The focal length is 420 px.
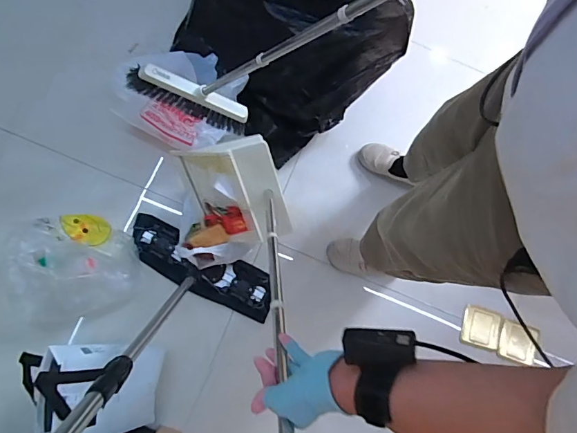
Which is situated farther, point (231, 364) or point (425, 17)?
point (425, 17)

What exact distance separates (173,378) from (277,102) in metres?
0.83

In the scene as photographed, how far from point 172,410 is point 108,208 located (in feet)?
2.13

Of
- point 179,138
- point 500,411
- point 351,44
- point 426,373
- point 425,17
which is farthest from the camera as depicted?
point 425,17

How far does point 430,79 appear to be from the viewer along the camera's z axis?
1511mm

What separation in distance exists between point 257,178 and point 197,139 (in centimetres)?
30.4

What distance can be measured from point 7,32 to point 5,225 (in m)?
1.14

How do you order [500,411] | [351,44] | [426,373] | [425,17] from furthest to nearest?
[425,17] → [351,44] → [426,373] → [500,411]

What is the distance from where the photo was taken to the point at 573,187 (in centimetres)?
23.5

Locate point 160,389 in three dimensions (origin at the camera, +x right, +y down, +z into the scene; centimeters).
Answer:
(-35.2, 47.8, 116.7)

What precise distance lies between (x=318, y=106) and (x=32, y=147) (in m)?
0.84

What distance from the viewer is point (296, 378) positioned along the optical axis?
1.567 feet

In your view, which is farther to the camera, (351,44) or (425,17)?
(425,17)

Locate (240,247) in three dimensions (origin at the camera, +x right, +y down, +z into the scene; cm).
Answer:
(-12.9, 8.5, 114.2)

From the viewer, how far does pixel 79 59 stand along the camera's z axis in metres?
2.01

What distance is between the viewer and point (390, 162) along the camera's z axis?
1265mm

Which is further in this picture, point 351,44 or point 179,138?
point 179,138

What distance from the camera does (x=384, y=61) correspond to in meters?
1.05

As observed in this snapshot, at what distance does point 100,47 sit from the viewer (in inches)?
81.12

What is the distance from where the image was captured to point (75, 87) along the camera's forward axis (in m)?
2.09

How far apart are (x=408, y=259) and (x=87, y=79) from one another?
1965 millimetres

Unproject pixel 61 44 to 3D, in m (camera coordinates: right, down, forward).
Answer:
(-1.009, -0.763, 1.943)

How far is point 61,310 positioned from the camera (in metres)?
1.10
